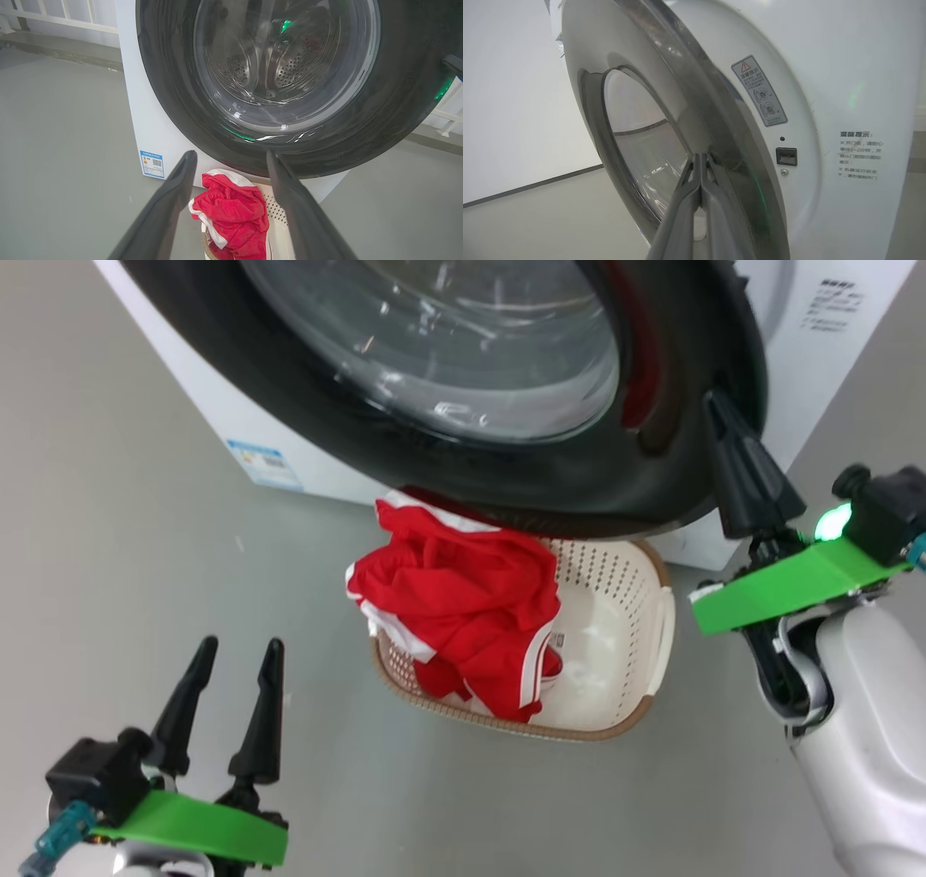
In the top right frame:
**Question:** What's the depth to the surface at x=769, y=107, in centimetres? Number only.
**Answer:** 19.8

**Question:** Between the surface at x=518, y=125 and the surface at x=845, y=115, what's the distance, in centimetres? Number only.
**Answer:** 167.8

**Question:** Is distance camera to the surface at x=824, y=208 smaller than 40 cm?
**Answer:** yep

